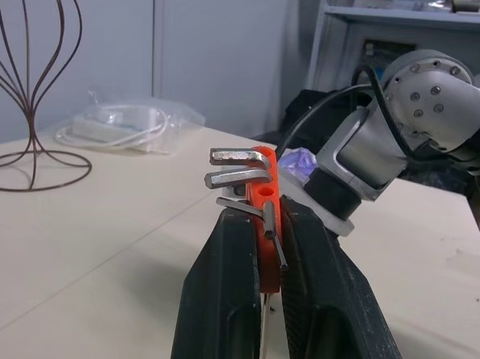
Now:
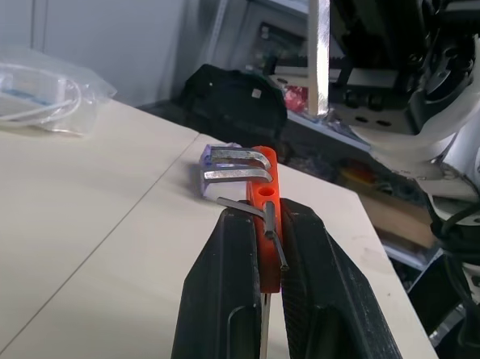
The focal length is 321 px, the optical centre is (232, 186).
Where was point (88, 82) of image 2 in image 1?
[175, 111]
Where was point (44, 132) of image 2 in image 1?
[139, 153]
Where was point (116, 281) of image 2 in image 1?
[159, 255]
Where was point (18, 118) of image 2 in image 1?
[121, 143]
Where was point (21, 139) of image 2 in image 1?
[121, 158]
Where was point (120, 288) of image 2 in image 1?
[160, 259]
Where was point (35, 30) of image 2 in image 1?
[152, 83]
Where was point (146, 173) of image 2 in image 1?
hidden
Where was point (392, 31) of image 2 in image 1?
moved
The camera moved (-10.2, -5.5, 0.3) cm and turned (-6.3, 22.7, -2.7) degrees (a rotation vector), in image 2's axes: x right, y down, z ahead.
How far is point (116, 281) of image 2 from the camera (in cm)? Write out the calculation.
In image 1: (159, 255)
Lens distortion: small
With the camera's turn undone = (159, 255) rotated by (6.3, -22.7, 2.7) degrees = (3, 221)
Shift in x = 3 - 116 = -113 px
Pixels from centre = 3 - 232 = -229 px
Depth = (focal length * move right - pixels from centre * move ahead) / shift = (321 * (-10.2) - (-229) * 0.3) / (-113) = (-3274.2 - (-68.7)) / (-113) = -3205.5 / (-113) = 28.4 cm
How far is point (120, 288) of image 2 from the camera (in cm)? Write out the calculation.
In image 1: (160, 259)
Lens distortion: small
With the camera's turn undone = (160, 259) rotated by (6.3, -22.7, 2.7) degrees = (4, 225)
Shift in x = 4 - 120 = -116 px
Pixels from centre = 4 - 232 = -228 px
Depth = (focal length * move right - pixels from centre * move ahead) / shift = (321 * (-10.2) - (-228) * 0.3) / (-116) = (-3274.2 - (-68.4)) / (-116) = -3205.8 / (-116) = 27.6 cm
